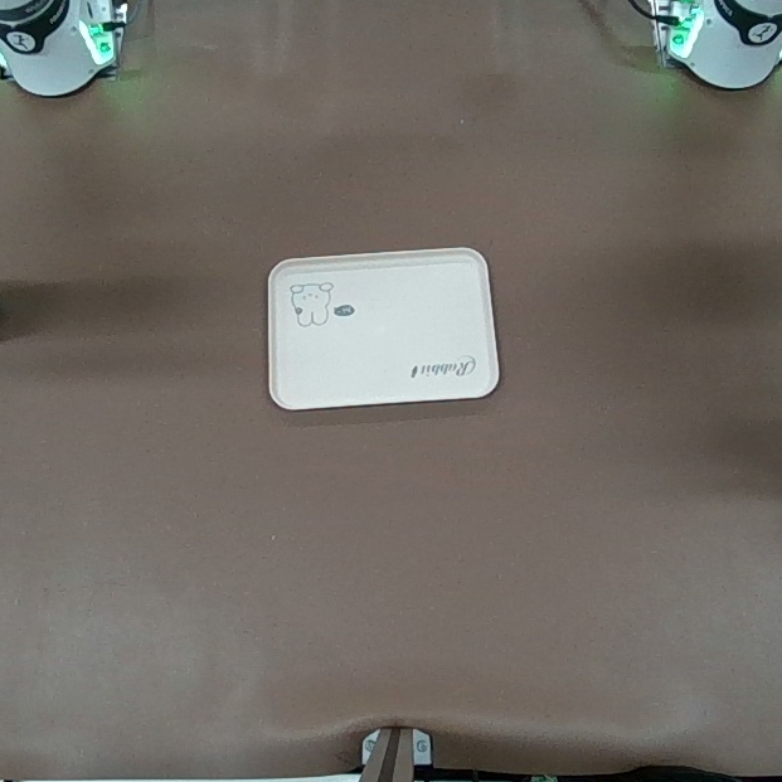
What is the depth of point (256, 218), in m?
1.20
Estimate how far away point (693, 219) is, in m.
1.19
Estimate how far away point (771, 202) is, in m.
1.19
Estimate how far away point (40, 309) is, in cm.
116.3
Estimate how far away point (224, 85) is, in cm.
129.0
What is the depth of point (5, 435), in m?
1.10
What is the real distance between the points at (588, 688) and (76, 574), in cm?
63.6
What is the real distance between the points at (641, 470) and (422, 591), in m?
0.32
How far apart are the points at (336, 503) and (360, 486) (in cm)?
3.7
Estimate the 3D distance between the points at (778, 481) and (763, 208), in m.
0.40
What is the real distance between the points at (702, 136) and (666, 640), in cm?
72.0
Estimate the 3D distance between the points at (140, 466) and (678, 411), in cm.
70.7
